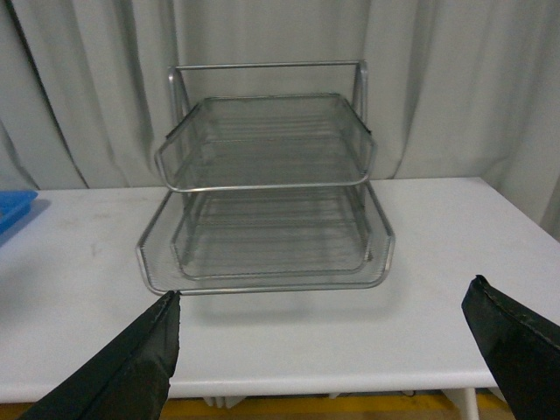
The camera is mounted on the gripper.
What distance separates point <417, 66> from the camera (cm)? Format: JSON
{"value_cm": 61.7}
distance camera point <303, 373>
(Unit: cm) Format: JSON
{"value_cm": 37.3}
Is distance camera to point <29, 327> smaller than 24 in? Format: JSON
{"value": true}
